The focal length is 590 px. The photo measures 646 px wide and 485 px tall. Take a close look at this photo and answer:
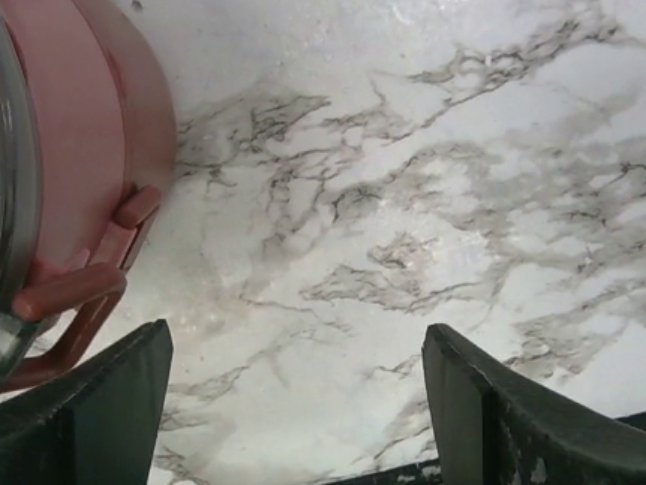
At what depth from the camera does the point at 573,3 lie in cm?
28.2

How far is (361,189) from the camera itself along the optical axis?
301 millimetres

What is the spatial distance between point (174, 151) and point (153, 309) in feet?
0.28

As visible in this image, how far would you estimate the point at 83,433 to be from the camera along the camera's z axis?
94 millimetres

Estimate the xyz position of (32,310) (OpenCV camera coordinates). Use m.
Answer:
(-0.066, 0.015, 0.131)

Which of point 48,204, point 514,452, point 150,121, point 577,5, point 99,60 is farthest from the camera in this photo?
point 577,5

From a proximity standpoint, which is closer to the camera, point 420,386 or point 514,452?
point 514,452

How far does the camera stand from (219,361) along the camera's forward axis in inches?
12.65

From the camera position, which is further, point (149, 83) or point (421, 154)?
point (421, 154)

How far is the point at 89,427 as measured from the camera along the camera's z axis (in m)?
0.10

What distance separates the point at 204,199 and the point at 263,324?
73 mm

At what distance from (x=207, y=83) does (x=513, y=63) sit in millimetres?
149

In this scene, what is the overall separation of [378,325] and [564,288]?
0.10m

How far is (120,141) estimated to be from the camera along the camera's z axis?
0.641 ft

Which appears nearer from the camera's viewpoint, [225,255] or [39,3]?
[39,3]

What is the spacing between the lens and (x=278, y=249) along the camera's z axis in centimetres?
30.8

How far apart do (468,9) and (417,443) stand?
0.23 metres

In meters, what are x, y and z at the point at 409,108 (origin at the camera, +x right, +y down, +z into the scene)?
(0.043, -0.066, 0.292)

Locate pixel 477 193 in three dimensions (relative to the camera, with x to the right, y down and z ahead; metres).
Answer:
(0.079, -0.025, 0.301)

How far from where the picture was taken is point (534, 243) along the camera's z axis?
30.6cm

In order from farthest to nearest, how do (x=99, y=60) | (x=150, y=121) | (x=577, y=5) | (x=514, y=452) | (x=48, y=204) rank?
(x=577, y=5) → (x=150, y=121) → (x=99, y=60) → (x=48, y=204) → (x=514, y=452)

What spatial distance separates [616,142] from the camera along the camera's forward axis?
29.5 centimetres

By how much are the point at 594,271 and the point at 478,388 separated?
0.793 ft
